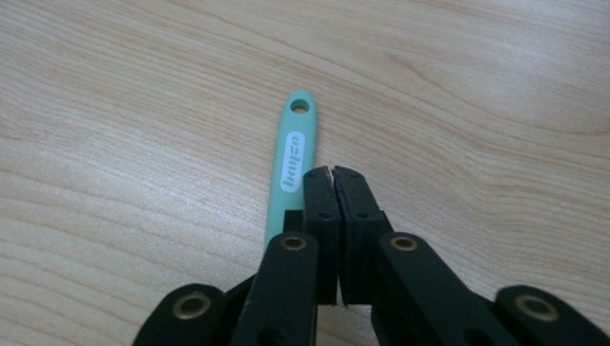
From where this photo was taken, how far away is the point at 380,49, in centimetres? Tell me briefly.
Roughly 14.4 cm.
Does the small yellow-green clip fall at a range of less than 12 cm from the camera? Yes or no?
The camera can't see the small yellow-green clip from here.
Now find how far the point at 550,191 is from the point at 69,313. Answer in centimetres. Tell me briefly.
Somewhere around 17.8 cm.
